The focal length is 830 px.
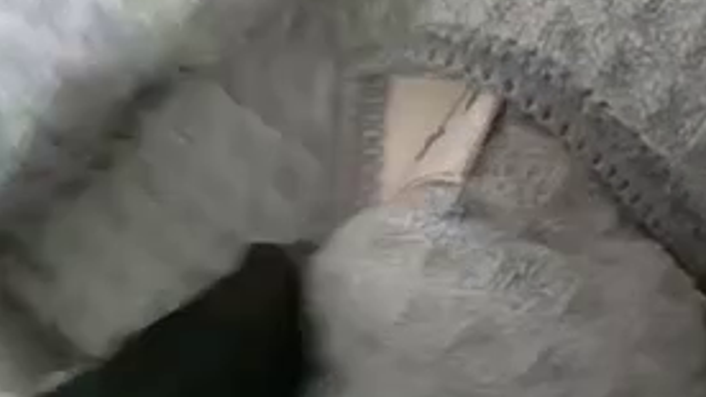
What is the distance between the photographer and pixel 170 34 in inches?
3.91

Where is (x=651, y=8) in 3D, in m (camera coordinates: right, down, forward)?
(0.034, -0.021, 0.090)

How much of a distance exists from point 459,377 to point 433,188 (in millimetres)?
20

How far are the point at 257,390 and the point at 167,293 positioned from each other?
0.088ft

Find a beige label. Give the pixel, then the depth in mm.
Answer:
[431, 137], 93 mm

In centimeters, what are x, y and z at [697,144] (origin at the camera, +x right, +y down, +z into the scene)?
(3.8, -0.6, 8.8)

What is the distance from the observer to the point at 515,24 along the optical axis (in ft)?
0.294

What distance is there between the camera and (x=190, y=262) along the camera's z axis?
0.108 m

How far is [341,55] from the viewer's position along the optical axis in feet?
0.344

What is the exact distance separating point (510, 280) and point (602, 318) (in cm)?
1.0

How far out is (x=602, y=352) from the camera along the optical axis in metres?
0.081

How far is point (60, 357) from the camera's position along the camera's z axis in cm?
11.0

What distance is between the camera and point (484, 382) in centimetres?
8.1

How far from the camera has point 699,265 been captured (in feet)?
0.307

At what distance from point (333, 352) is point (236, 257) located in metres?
0.024
